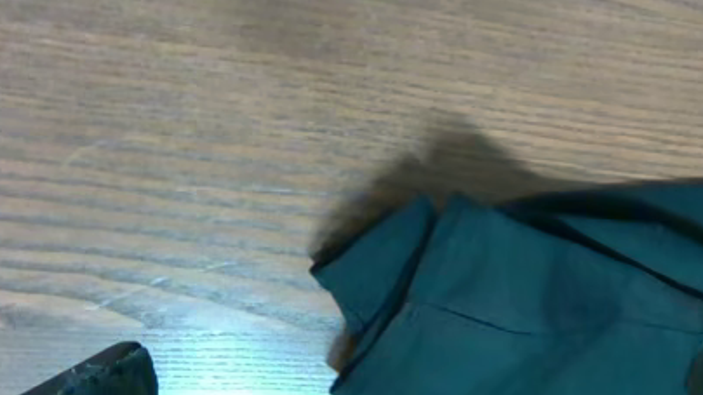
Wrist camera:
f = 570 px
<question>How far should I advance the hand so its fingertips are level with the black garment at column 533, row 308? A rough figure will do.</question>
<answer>Still 17 centimeters.</answer>
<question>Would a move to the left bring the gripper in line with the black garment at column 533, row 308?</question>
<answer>No</answer>
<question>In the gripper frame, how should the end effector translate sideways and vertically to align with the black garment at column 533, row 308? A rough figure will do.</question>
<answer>The gripper should go 6 centimeters to the right and 13 centimeters down.</answer>
